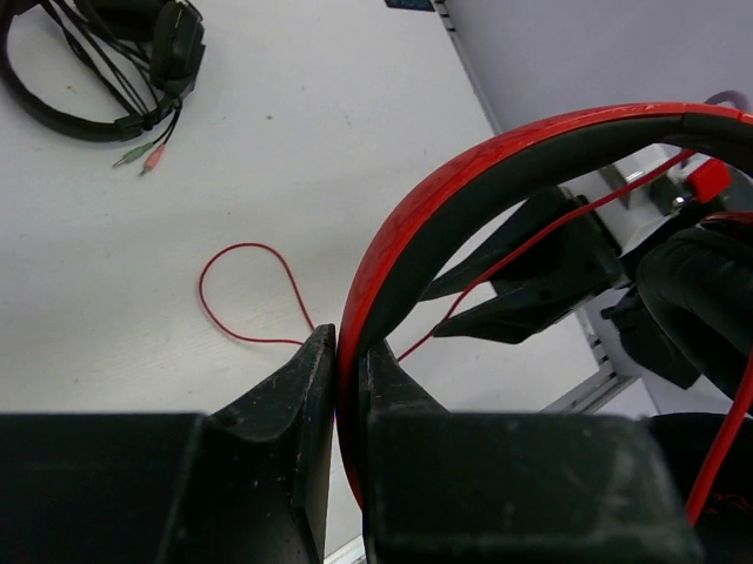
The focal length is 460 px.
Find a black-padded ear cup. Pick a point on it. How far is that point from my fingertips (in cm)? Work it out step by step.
Where the fingertips would meet: pixel (351, 338), depth ≈ 14.9 cm
Black-padded ear cup: pixel (694, 281), depth ≈ 13.3 cm
Forward = object depth − fingertip depth = 13.3 − 14.9 = -1.6 cm
Right of the fingertips ≈ 10.1 cm
Down from the fingertips ≈ -1.8 cm
Distance = √(forward² + right² + down²) = √((-1.6)² + 10.1² + (-1.8)²) = 10.4 cm
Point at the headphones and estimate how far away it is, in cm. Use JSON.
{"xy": [168, 24], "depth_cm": 44.7}
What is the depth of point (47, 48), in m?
0.46
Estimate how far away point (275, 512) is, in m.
0.06
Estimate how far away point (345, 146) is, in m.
0.61
